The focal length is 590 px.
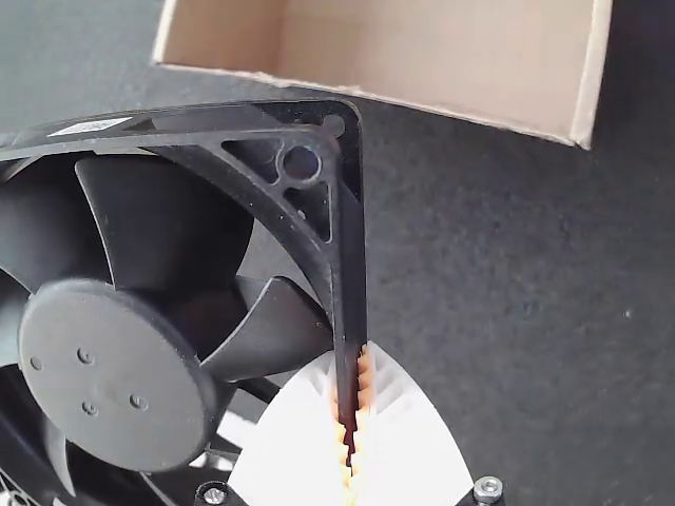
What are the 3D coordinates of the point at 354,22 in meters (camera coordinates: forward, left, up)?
(0.266, -0.005, 0.121)

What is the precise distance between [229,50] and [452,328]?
169 millimetres

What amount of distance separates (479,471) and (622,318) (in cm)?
11.4

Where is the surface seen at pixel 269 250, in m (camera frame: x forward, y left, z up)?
(0.315, 0.041, 0.008)

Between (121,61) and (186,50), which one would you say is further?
(121,61)

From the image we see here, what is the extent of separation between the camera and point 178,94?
0.323 m

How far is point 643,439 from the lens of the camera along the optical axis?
246 millimetres

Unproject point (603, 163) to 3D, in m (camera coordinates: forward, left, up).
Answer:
(0.234, -0.116, 0.046)

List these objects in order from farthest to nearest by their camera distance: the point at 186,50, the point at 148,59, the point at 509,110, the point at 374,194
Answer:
the point at 148,59, the point at 374,194, the point at 509,110, the point at 186,50

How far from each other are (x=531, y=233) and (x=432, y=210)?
0.159ft

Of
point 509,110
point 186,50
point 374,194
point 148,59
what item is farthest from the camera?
point 148,59

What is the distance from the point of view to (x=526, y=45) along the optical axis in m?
0.236

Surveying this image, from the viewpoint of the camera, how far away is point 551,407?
26.5 cm

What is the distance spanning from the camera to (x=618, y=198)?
234 mm

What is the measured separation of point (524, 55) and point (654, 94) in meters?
0.065

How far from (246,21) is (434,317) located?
17.0 centimetres

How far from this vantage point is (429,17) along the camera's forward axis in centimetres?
25.1

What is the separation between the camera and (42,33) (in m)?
0.370

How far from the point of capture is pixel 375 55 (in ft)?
0.871

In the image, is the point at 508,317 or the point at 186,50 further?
the point at 508,317

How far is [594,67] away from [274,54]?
0.178 meters

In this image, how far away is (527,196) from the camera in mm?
253

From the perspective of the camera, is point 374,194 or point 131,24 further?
point 131,24
